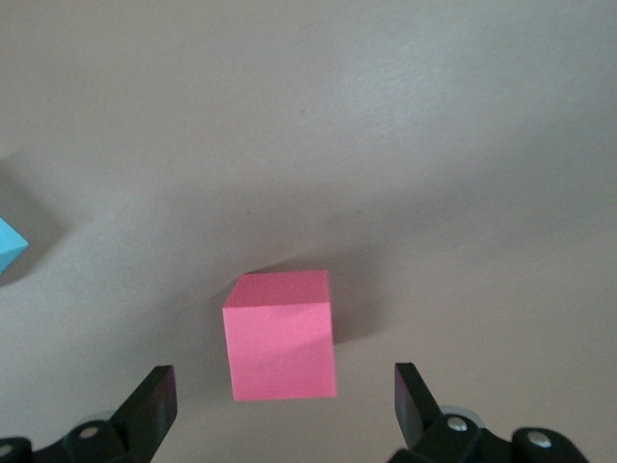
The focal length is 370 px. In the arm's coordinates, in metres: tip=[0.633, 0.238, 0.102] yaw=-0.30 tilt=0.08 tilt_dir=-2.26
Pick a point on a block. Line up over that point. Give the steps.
Block: at (277, 313)
Where the gripper would land: (293, 324)
Gap right in the image ≈ -0.009 m
Gap up in the image ≈ 0.007 m
Image right, in the arm's axes = (cos(yaw), sin(yaw)) = (cos(-0.30), sin(-0.30)) = (0.955, -0.296)
Image up, in the arm's axes = (-sin(yaw), cos(yaw)) = (0.296, 0.955)
Move = gap right · image right + gap up · image up = -0.009 · (0.955, -0.296) + 0.007 · (0.296, 0.955) = (-0.007, 0.009) m
Target = tip + move = (0.633, 0.238) + (-0.007, 0.009) = (0.626, 0.247) m
Length of the move = √((-0.007)² + 0.009²) = 0.011 m
Lined up before the move (within 0.02 m)? 0.011 < 0.02, so yes
